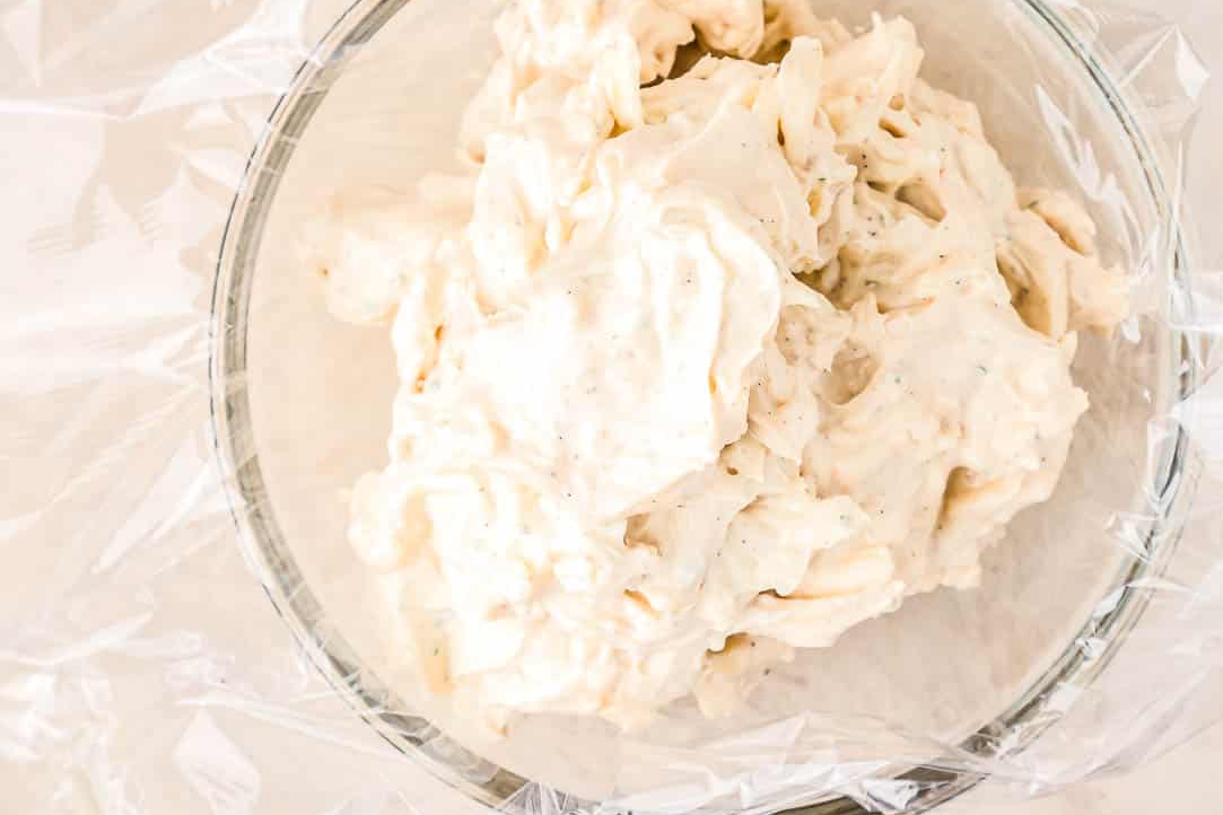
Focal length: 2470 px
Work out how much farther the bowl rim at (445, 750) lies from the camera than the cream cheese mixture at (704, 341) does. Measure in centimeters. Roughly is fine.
7
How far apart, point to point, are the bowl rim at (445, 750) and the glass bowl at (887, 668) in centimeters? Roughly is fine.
9
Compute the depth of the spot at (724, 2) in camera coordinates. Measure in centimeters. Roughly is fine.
44
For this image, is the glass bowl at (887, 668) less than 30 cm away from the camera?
no
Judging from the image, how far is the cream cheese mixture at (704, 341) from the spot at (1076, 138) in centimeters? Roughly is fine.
11
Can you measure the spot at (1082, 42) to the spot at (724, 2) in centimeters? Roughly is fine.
8
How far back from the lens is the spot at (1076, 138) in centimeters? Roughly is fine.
47
